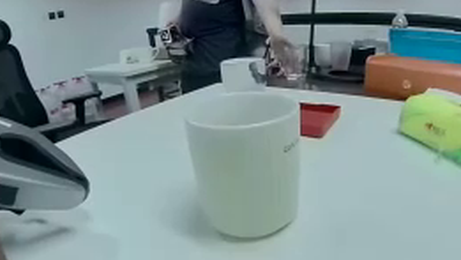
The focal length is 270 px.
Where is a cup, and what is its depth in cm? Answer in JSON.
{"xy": [242, 161], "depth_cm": 17.4}
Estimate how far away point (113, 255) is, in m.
0.19
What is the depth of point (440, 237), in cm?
18.8
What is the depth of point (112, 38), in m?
3.40
